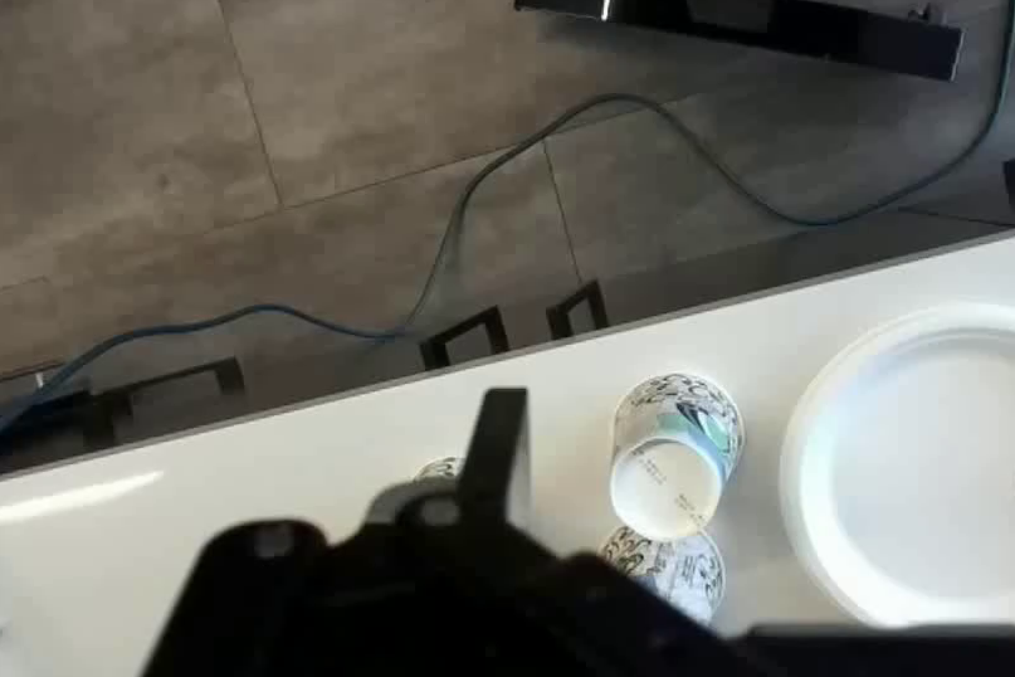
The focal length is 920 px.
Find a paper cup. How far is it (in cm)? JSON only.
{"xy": [677, 568], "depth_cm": 62.8}
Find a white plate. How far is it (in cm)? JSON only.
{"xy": [923, 542], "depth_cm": 60.0}
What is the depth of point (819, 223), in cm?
140.1
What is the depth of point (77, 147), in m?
1.595
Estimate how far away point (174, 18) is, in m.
1.526
